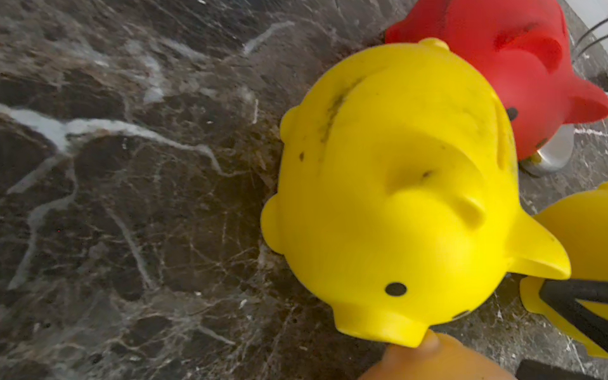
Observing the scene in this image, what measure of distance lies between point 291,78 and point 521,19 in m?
0.122

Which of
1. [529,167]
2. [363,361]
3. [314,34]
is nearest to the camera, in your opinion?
[363,361]

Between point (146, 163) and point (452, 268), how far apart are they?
0.402 ft

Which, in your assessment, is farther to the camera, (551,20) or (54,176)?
(551,20)

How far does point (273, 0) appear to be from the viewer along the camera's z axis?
231mm

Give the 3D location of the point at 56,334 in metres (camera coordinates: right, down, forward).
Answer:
(-0.079, 0.043, 0.152)

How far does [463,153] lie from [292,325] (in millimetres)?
114

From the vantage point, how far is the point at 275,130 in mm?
217

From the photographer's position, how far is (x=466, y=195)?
12.5 cm

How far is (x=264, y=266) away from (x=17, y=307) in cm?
8.8

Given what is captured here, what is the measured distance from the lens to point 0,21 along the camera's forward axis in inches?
6.22

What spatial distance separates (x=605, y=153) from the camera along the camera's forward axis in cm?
54.3

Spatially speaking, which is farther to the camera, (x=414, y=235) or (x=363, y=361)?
(x=363, y=361)

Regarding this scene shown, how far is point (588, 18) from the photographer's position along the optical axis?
24.99 inches

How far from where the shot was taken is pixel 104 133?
0.561ft

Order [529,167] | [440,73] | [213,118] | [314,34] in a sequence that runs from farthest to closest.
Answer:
1. [529,167]
2. [314,34]
3. [213,118]
4. [440,73]

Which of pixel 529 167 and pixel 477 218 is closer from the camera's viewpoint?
pixel 477 218

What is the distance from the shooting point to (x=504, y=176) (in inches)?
5.60

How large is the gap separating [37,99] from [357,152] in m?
0.113

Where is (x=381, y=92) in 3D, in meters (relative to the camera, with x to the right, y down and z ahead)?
(0.028, -0.032, 0.147)

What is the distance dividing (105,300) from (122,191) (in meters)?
0.037

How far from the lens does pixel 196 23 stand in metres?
0.202

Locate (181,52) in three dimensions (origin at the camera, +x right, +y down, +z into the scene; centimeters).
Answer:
(-5.3, -5.8, 19.4)
